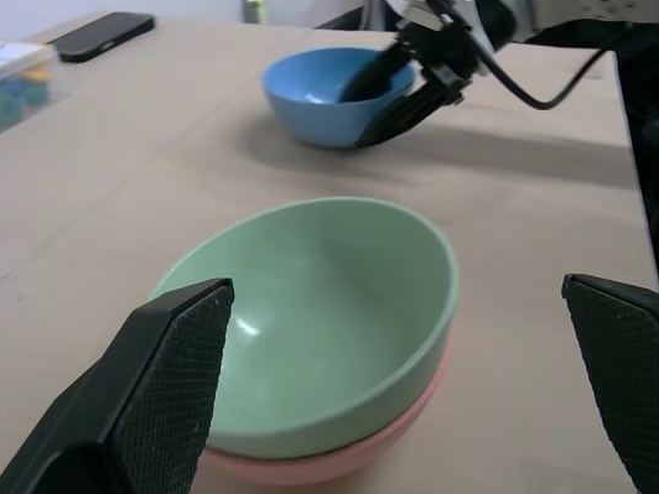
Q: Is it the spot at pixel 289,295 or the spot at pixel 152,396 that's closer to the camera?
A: Looks like the spot at pixel 152,396.
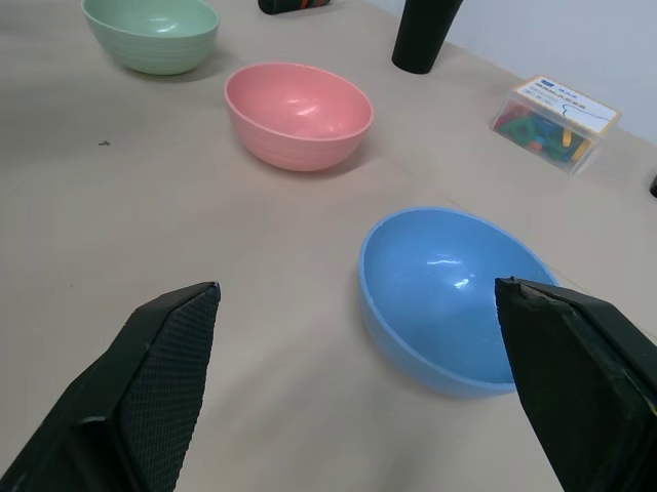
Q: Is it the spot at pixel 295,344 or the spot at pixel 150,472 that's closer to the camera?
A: Looks like the spot at pixel 150,472.
